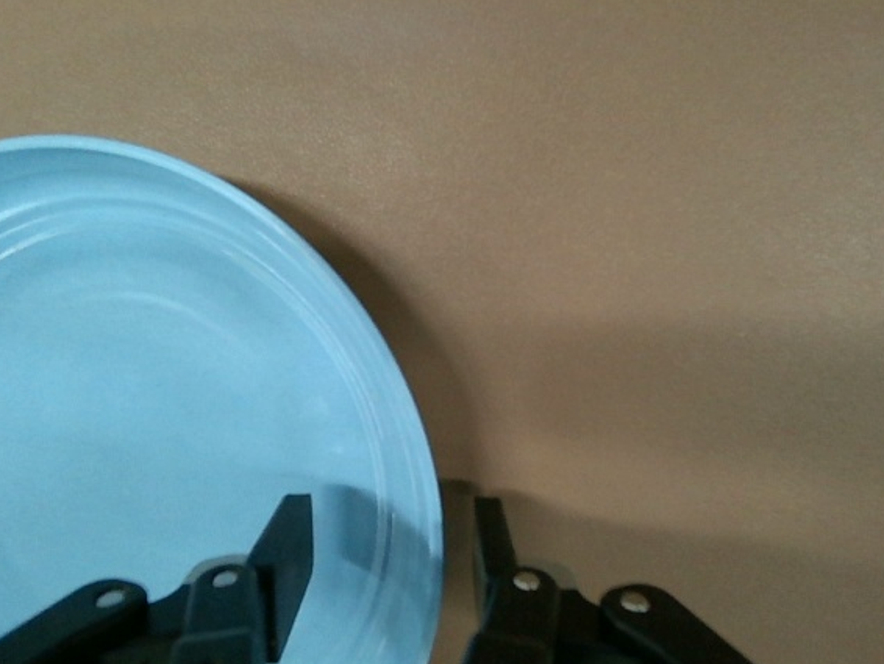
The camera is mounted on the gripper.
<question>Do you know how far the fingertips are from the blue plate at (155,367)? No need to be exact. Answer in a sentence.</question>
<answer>Measured from the fingertips, the blue plate is 0.08 m away.</answer>
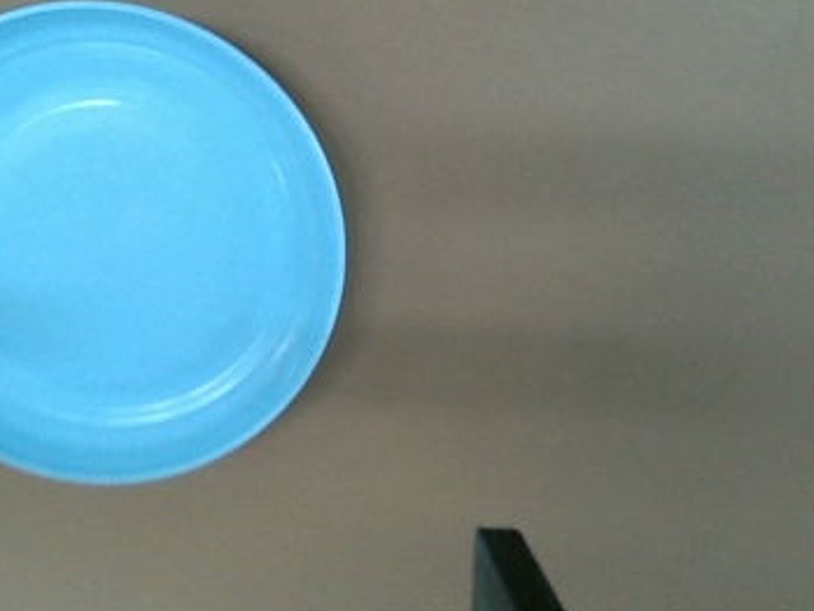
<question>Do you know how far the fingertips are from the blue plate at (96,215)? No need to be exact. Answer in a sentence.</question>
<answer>Measured from the fingertips, the blue plate is 0.23 m away.</answer>
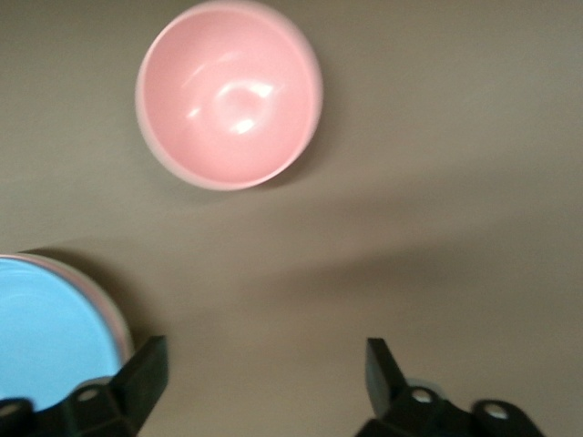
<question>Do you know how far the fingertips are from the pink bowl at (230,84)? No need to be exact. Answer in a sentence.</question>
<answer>Measured from the fingertips, the pink bowl is 0.23 m away.</answer>
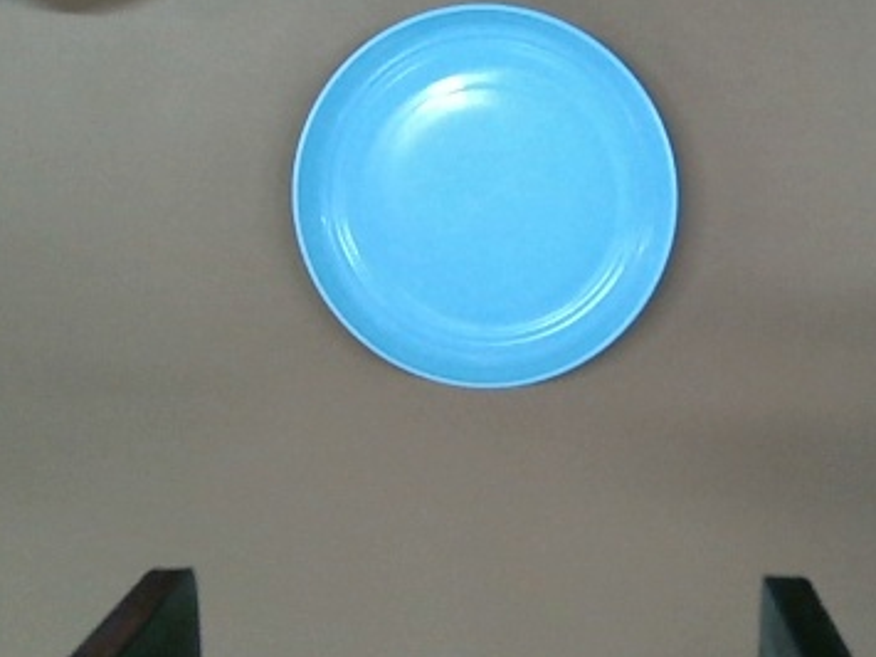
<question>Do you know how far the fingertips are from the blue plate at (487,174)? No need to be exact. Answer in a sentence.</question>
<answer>Measured from the fingertips, the blue plate is 0.36 m away.</answer>
